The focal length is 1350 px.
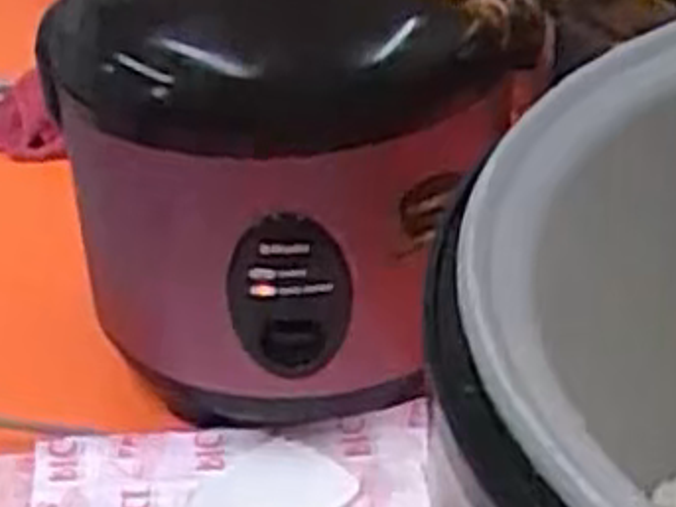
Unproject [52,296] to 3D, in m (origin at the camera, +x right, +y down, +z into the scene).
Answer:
(-0.253, 0.038, 1.184)

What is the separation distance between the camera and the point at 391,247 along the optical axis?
730 millimetres

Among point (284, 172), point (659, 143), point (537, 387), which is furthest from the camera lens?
point (284, 172)

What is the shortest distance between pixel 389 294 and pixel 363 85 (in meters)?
0.117

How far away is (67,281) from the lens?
1.162m

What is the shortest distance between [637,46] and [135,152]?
304 millimetres

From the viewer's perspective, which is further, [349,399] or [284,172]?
[349,399]

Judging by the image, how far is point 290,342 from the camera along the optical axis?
73.6 centimetres

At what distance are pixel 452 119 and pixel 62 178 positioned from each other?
1.431 feet

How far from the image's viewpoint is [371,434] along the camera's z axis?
0.770 metres

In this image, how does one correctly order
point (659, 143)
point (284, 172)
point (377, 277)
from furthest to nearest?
point (377, 277), point (284, 172), point (659, 143)

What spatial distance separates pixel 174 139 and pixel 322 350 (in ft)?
0.456

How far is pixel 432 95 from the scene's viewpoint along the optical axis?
2.451 ft

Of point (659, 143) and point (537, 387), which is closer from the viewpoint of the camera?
point (537, 387)

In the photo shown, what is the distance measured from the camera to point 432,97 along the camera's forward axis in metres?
0.748

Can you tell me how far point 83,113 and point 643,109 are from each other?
0.338 metres

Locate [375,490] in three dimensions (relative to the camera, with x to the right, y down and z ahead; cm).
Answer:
(2.1, 13.2, 75.1)

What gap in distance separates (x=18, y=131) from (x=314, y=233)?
45.1cm

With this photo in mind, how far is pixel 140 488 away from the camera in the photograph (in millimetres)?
746

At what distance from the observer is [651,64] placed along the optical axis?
0.448 metres

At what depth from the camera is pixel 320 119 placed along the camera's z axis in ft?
2.340

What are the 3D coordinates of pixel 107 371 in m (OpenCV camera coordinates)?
(-0.216, 0.110, 1.249)
